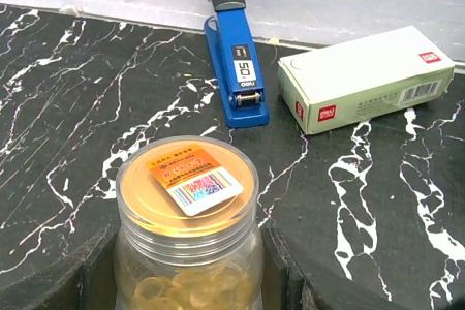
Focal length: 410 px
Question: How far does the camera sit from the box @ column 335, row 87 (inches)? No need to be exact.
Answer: 11 inches

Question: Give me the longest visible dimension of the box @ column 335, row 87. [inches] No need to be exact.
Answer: 5 inches

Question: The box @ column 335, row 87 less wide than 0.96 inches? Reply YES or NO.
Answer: NO

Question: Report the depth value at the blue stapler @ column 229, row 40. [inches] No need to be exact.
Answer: 12 inches

